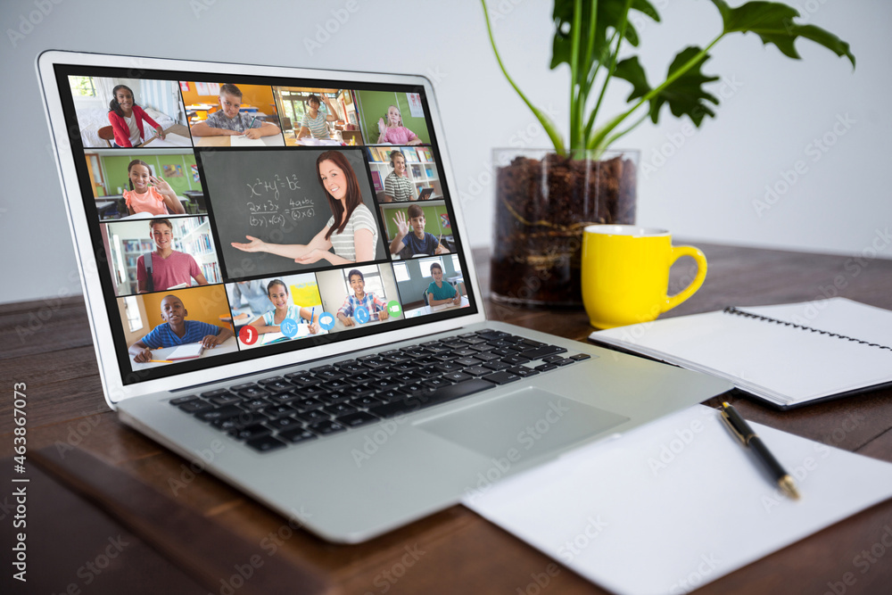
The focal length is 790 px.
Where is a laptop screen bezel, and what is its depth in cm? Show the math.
Position in the image: (90, 260)
Endpoints: (61, 175), (479, 303)
Size in pixels = √((479 - 61)² + (303 - 175)²) = 437 px
Real size ≈ 29.0 cm
Distance from the camera = focal length · real size / size in pixels = 790 · 29.0 / 437 = 52.4 cm
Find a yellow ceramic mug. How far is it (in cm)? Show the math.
Position in the image: (631, 274)
Endpoints: (582, 282), (706, 261)
Size in pixels = √((706 - 582)² + (282 - 261)²) = 126 px
Real size ≈ 11.2 cm
Distance from the camera = focal length · real size / size in pixels = 790 · 11.2 / 126 = 70.2 cm
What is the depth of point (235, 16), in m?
0.917
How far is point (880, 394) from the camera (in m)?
0.552
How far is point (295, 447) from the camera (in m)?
0.428
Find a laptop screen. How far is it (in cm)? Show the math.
Position in the image: (259, 211)
Endpoints: (80, 186), (462, 243)
Size in pixels = √((462 - 80)² + (243 - 186)²) = 386 px
Real size ≈ 28.8 cm
Distance from the camera = focal length · real size / size in pixels = 790 · 28.8 / 386 = 58.9 cm
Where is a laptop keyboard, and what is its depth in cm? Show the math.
Position in the image: (369, 387)
Endpoints: (173, 405), (587, 355)
Size in pixels = √((587 - 173)² + (405 - 355)²) = 417 px
Real size ≈ 26.8 cm
Distance from the camera = focal length · real size / size in pixels = 790 · 26.8 / 417 = 50.8 cm
